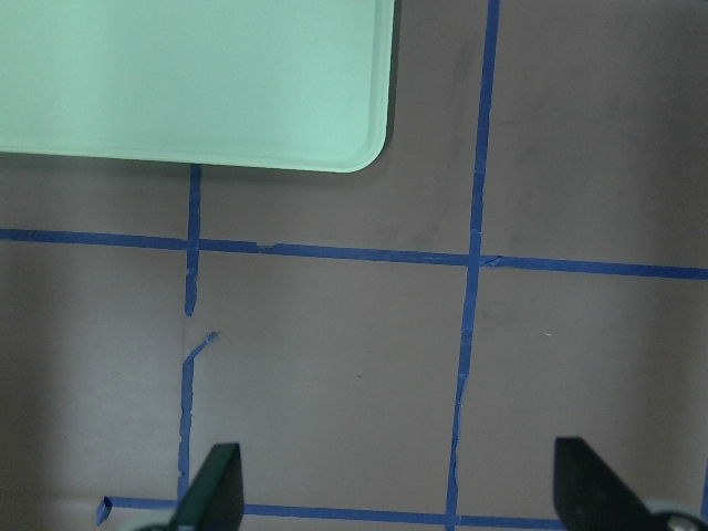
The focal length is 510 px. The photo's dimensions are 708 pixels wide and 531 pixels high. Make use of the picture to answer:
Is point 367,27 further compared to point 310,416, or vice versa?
point 310,416

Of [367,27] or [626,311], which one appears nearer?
[367,27]

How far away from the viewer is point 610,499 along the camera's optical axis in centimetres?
11.4

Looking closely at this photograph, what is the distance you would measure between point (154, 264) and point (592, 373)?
1.293 feet

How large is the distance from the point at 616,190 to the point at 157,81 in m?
0.397

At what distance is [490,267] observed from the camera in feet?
1.457

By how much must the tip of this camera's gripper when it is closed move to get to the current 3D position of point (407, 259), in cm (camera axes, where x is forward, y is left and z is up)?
(28.2, -3.3, 6.5)

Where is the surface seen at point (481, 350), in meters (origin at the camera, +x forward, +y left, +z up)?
(0.451, -0.111, -0.073)

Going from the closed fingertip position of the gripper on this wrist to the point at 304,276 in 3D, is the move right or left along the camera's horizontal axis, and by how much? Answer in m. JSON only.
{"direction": "left", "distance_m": 0.056}

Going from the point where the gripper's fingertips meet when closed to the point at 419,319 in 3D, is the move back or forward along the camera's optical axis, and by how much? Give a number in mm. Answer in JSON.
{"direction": "forward", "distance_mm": 287}

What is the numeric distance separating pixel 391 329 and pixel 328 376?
0.070 m

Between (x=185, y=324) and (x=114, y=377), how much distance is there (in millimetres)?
79

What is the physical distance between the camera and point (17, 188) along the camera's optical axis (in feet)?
1.421

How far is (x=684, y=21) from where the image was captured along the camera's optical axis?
1.396 ft

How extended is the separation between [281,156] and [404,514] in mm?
336

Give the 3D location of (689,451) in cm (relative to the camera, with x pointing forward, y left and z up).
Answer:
(46.2, -30.2, -16.7)

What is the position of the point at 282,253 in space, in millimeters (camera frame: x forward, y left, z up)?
(441, 63, 12)

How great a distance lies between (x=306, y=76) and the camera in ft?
1.392

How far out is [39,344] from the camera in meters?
0.446

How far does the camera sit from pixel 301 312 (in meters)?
0.446

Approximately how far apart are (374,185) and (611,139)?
0.671ft

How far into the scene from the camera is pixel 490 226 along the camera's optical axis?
1.446 feet

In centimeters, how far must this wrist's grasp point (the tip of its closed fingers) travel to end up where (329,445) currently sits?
31.5

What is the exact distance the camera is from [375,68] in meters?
0.423
